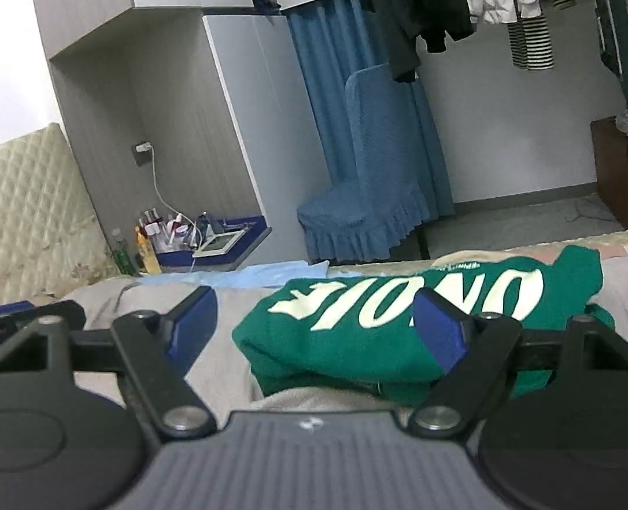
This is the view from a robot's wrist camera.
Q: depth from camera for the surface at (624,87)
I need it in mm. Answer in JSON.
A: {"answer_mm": 1664}
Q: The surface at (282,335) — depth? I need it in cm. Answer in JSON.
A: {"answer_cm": 51.7}
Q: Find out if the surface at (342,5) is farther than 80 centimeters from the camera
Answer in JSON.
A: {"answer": true}
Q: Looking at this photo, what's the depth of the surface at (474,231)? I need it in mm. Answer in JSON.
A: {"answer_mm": 2103}
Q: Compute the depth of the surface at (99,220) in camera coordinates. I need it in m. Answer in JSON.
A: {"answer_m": 1.441}
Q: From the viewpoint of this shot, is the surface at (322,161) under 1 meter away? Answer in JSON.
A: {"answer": false}
